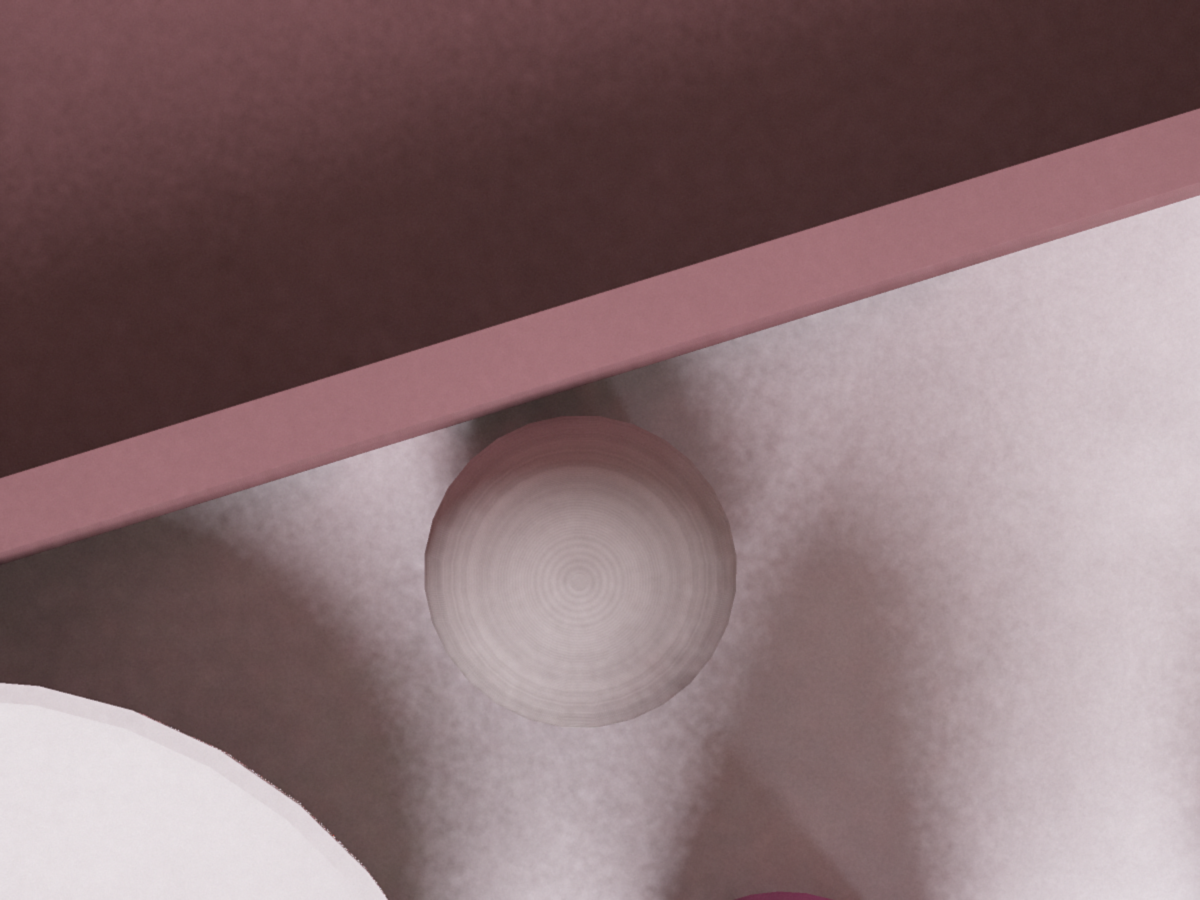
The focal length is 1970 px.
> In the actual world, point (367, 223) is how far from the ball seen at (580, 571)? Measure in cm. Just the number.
8.8
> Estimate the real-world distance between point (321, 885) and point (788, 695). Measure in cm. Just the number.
9.2
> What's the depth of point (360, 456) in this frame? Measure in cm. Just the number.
36.2
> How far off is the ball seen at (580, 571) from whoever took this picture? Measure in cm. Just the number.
30.9
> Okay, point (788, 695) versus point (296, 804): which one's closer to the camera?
point (296, 804)
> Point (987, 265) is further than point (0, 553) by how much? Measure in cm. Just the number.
6.7
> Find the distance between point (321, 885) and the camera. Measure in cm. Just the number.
33.4
